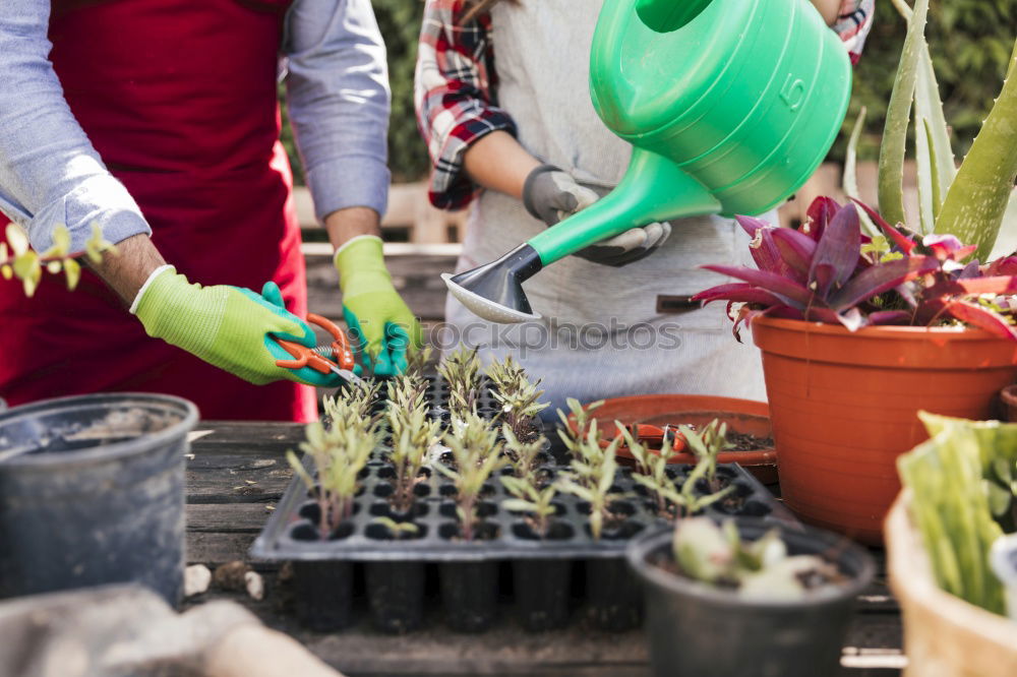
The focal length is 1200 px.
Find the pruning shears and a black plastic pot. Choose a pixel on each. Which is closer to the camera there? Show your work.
Pruning shears: pixel (322, 354), depth ≈ 117.3 cm
Black plastic pot: pixel (748, 622), depth ≈ 65.3 cm
Depths: 65.3 < 117.3
Closer: black plastic pot
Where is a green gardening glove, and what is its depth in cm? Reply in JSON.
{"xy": [227, 327], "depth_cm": 112.7}
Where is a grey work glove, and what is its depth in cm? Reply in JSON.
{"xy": [575, 197], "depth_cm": 120.3}
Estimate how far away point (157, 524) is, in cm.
76.1
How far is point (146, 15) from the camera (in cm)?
127.0
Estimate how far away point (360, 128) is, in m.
1.424
